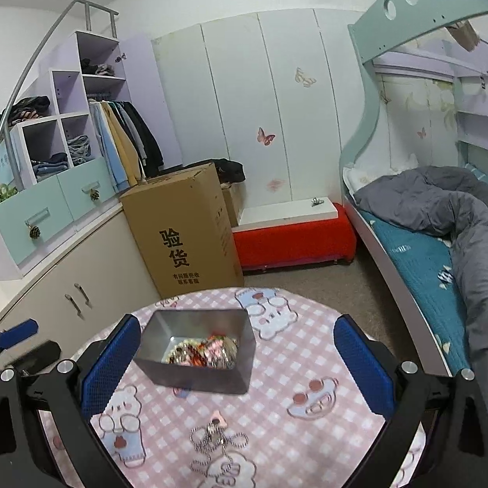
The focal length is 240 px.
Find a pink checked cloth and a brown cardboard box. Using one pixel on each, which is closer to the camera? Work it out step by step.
Pink checked cloth: pixel (309, 425), depth ≈ 20.4 cm
Brown cardboard box: pixel (233, 191), depth ≈ 153.4 cm
Depths: 20.4 < 153.4
Answer: pink checked cloth
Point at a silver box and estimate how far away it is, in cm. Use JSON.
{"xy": [166, 328], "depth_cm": 35.3}
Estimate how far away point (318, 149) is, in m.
1.50
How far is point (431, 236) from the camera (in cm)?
85.2
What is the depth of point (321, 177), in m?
1.59
